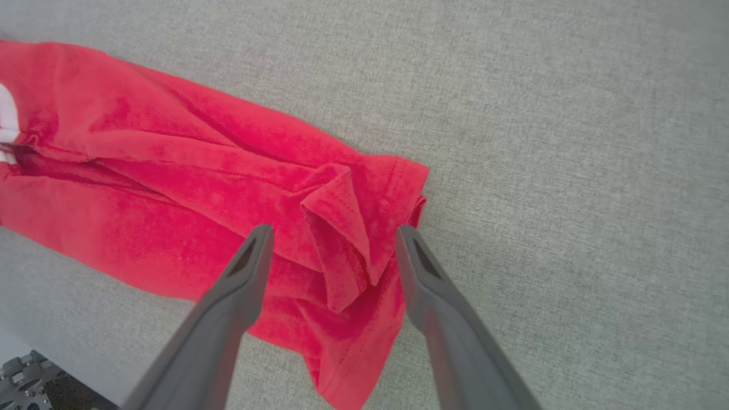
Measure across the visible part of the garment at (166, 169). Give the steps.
Actual size ≈ 12.9 cm
Endpoints: (125, 283), (198, 84)
Apparent size = √((198 − 125)² + (283 − 84)²) = 212 px
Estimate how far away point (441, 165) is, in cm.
17.4
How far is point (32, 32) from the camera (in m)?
0.28
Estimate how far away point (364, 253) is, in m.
0.13
